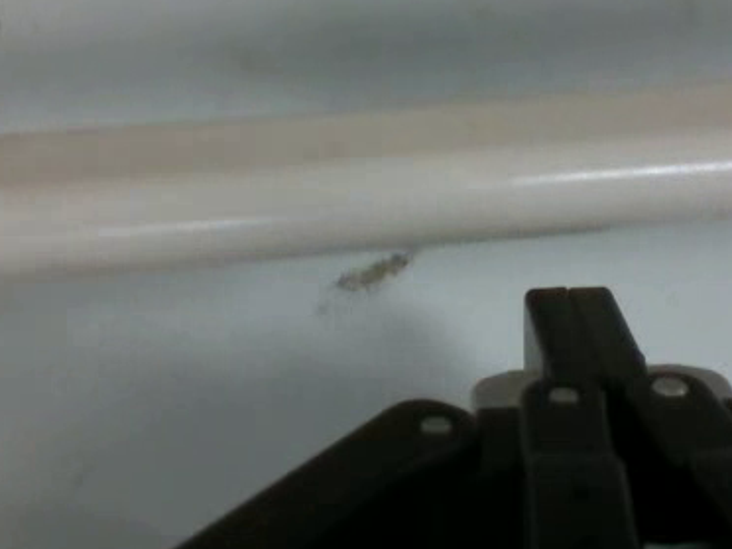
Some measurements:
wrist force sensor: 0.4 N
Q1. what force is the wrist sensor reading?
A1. the wrist sensor reads 0.4 N.

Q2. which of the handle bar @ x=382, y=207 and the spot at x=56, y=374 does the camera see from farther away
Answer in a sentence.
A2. Of the handle bar @ x=382, y=207 and the spot at x=56, y=374, the one sitting further away is the spot at x=56, y=374.

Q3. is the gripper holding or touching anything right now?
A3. nothing that i can see

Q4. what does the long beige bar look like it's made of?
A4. it looks like smooth, shiny plastic or painted metal.

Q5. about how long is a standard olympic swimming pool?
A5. 50 metres

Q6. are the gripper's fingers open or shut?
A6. they look closed

